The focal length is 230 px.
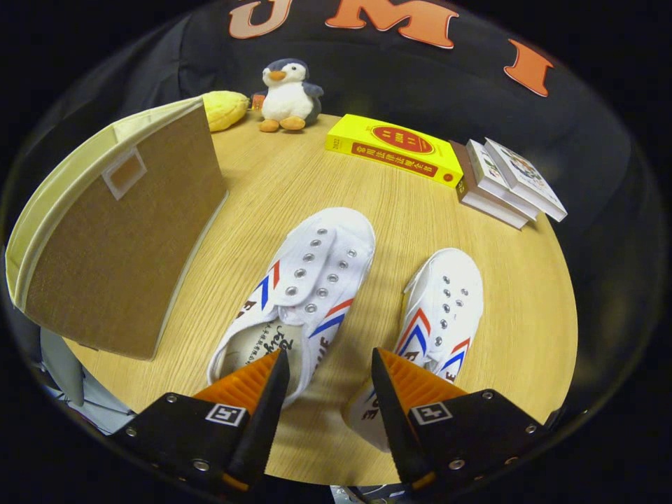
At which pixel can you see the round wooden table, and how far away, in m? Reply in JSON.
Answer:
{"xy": [434, 224], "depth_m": 0.316}

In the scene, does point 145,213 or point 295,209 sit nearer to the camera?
point 145,213

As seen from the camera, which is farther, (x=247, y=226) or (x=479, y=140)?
(x=479, y=140)

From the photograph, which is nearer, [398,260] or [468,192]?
[398,260]

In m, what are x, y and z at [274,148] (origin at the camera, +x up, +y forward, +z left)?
(0.229, 0.386, 0.116)

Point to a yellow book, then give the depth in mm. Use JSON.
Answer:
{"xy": [396, 148], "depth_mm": 368}

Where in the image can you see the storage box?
(119, 230)

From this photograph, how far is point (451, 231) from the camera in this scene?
0.313 metres

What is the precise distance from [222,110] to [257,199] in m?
0.316

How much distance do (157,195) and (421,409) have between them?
243 millimetres

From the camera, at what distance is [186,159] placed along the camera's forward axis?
175mm

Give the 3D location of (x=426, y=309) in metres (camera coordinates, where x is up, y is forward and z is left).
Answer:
(-0.056, 0.182, -0.079)

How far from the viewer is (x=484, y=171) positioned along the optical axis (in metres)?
0.328

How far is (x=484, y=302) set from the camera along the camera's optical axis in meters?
0.248

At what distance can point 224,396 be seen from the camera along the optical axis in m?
0.077

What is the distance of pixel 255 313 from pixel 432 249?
0.235m

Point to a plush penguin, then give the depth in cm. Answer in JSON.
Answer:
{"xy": [288, 94], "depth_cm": 36.5}

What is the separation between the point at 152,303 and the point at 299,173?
0.967 ft

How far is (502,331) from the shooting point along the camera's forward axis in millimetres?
225

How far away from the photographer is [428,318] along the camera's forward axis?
17.5 centimetres

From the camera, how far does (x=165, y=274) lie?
0.183 metres
